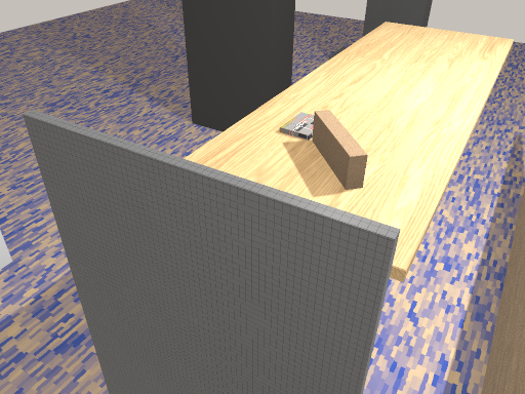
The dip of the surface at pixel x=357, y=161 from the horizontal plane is 89°.
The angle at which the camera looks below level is 34°.
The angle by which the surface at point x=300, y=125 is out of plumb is 90°.
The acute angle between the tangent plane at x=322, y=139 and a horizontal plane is 90°.
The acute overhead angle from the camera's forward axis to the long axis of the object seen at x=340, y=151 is 13°.
